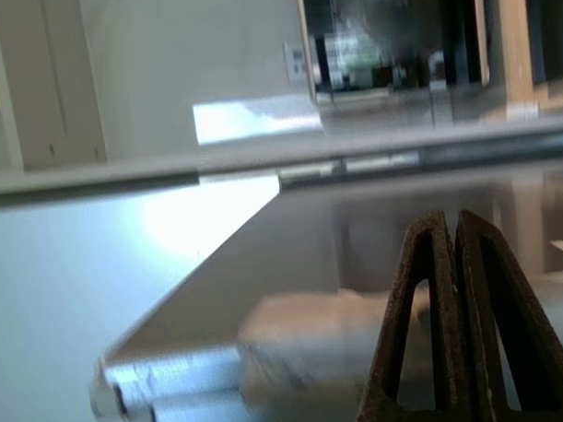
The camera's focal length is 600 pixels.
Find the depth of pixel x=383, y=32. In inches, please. 36.4 in
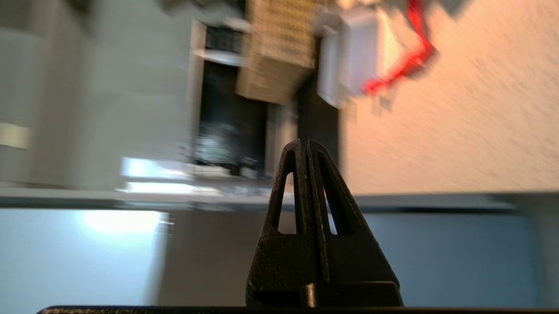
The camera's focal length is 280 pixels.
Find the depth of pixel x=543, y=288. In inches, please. 36.1 in
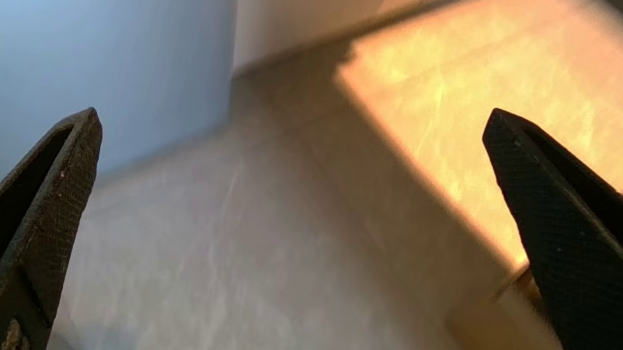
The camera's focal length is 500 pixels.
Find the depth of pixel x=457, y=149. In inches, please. 50.8 in
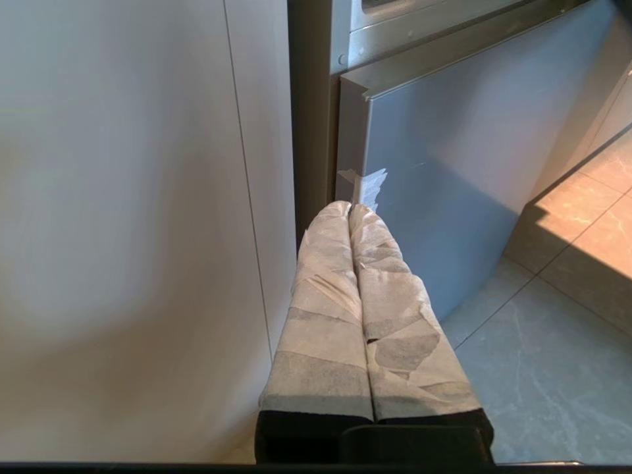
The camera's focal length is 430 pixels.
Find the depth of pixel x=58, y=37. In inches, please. 11.8 in
